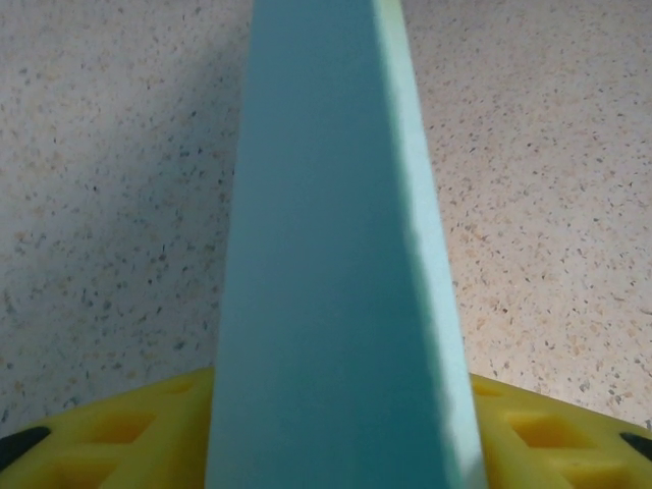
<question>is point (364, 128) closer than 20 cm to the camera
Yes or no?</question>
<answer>Yes.</answer>
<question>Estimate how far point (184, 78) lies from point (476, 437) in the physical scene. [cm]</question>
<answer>23.3 cm.</answer>
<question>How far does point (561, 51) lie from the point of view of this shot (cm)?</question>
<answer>28.6 cm.</answer>
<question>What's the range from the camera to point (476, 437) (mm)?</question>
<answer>62 mm.</answer>
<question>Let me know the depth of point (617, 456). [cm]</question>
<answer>5.6 cm.</answer>
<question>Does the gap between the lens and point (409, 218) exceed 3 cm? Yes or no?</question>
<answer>Yes.</answer>
